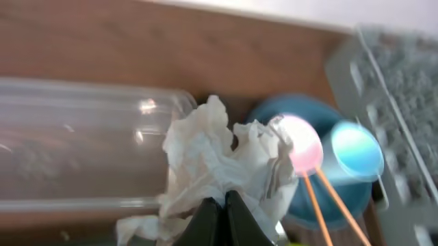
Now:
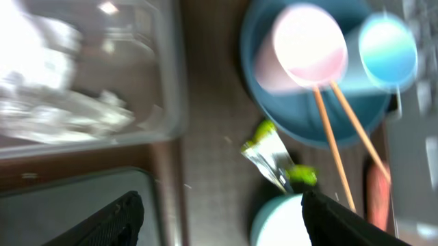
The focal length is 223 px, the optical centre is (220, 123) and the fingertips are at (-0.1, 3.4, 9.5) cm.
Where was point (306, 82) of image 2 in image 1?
[297, 168]
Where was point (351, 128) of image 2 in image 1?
[339, 212]
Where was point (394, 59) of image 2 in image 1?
[363, 155]
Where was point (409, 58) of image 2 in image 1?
[374, 154]
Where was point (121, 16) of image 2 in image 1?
[156, 116]
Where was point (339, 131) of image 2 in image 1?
[329, 214]
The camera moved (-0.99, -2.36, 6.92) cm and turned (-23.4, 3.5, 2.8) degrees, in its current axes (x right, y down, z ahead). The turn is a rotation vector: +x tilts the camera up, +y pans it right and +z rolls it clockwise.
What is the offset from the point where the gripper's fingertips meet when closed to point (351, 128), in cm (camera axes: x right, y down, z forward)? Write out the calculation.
In image 1: (339, 212)
Lens distortion: small
Without the rotation = (339, 212) rotated by (23.4, -3.5, -2.8) degrees = (317, 111)
Shift in x = 317 - 351 = -34 px
Pixels from centre = 317 - 220 = 97 px
Depth = (focal length * move right - pixels from centre * move ahead) / shift = (223 * (-0.99) - 97 * 6.92) / (-34) = (-220.77 - 671.24) / (-34) = -892.01 / (-34) = 26.2 cm
Right of the camera = (x - centre x) * depth / focal length = (351 - 220) * 26.2 / 223 = 15.4 cm
Down from the camera = (y - centre y) * depth / focal length = (128 - 123) * 26.2 / 223 = 0.6 cm
From the fingertips = (right, down, depth) - fingertips = (15.4, 0.6, 26.2) - (-0.1, 3.4, 9.5) = (15.5, -2.8, 16.7) cm
Between the fingers? no
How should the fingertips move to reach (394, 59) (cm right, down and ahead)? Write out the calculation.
In image 1: (363, 155)
Lens distortion: small
Without the rotation = (363, 155) rotated by (23.4, -3.5, -2.8) degrees = (348, 56)
Shift in x = 348 - 394 = -46 px
Pixels from centre = 348 - 220 = 128 px
Depth = (focal length * move right - pixels from centre * move ahead) / shift = (223 * (-0.99) - 128 * 6.92) / (-46) = (-220.77 - 885.76) / (-46) = -1106.53 / (-46) = 24.1 cm
Right of the camera ~ 19.0 cm
Down from the camera ~ -7.0 cm
From the fingertips = (right, down, depth) - fingertips = (19.0, -7.0, 24.1) - (-0.1, 3.4, 9.5) = (19.1, -10.4, 14.6) cm
Between the fingers? no
